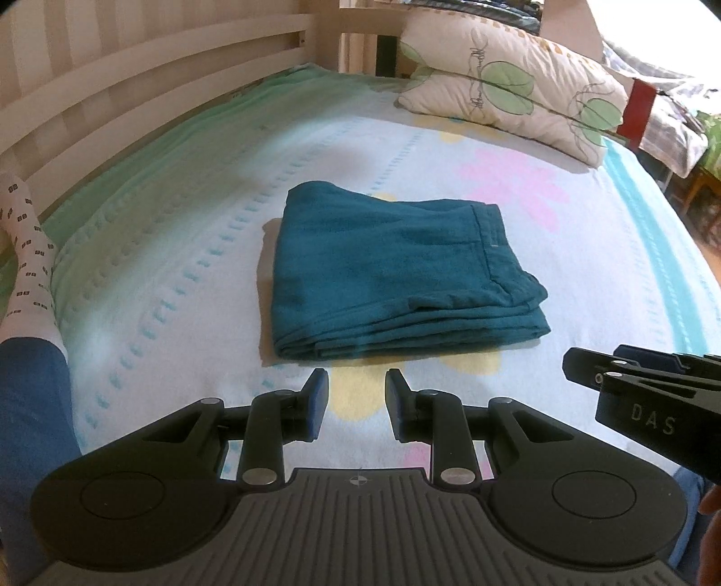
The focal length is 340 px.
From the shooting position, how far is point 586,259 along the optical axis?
41.7cm

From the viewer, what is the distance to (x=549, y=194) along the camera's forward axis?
545 mm

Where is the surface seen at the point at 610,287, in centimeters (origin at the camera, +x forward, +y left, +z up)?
(37.9, -37.5, 1.9)

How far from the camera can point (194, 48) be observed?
0.644 m

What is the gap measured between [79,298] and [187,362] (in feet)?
0.777

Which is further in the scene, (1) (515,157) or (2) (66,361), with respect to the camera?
(1) (515,157)

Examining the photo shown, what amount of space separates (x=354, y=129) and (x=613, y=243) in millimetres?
607

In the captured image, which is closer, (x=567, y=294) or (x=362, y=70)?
(x=567, y=294)

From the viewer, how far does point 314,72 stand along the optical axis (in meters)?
1.107

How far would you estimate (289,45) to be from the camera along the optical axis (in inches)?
39.76

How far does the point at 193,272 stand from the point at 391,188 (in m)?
0.335

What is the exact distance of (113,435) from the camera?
0.252 m

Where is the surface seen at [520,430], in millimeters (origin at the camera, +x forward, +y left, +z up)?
(74, -44, -33)

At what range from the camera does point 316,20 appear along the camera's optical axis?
103.4 cm

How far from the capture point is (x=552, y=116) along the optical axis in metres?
0.637

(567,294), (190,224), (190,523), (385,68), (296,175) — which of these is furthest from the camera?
(385,68)

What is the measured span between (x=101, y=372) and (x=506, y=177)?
0.725 metres

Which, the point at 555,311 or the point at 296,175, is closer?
the point at 555,311

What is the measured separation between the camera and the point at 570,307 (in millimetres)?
357

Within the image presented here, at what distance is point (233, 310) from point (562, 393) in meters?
0.362

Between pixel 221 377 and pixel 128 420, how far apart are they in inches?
4.38

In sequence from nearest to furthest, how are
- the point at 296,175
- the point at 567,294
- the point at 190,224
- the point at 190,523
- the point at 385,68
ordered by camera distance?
the point at 190,523 → the point at 567,294 → the point at 190,224 → the point at 296,175 → the point at 385,68

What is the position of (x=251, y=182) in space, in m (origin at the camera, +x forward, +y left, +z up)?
(0.549, 0.173, 0.206)
